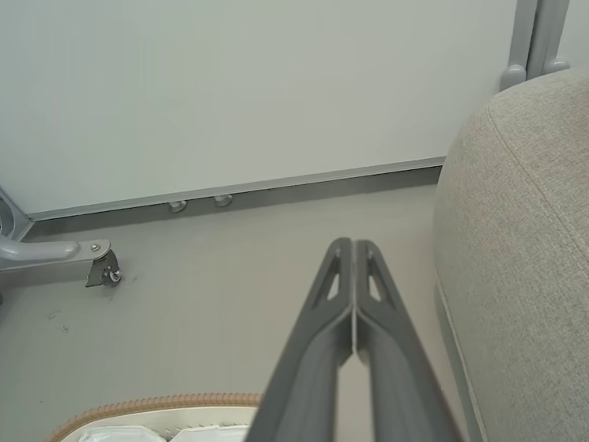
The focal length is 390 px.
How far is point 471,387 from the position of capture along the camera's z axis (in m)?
0.359

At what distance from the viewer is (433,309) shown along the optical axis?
56.9 cm

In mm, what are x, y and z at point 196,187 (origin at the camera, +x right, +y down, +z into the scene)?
(-189, -66, 787)

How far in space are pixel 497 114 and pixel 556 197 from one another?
0.123 metres

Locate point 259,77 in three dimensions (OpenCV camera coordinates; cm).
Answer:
(-5.4, -22.7, 62.7)

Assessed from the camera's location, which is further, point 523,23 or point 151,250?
point 151,250

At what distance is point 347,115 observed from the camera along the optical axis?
66.2 cm

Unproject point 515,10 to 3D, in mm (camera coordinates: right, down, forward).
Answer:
(322, -310, 532)

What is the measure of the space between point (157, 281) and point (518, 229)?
2.097 feet

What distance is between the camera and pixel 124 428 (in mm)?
414

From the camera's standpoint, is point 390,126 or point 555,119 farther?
point 390,126

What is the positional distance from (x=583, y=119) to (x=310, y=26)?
1.349 ft

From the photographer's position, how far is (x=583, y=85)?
301 mm

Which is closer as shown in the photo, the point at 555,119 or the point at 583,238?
the point at 583,238

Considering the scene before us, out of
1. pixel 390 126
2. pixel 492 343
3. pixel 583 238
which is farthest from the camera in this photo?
pixel 390 126

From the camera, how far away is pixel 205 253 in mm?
767

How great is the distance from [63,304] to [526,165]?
786 mm

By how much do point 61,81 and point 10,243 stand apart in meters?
0.303

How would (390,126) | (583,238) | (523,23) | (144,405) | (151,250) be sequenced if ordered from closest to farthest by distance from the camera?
1. (583,238)
2. (144,405)
3. (523,23)
4. (390,126)
5. (151,250)

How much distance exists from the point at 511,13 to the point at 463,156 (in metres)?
0.341

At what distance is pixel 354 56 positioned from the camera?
23.40 inches

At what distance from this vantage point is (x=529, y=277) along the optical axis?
24.2 cm

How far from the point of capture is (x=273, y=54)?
599 millimetres
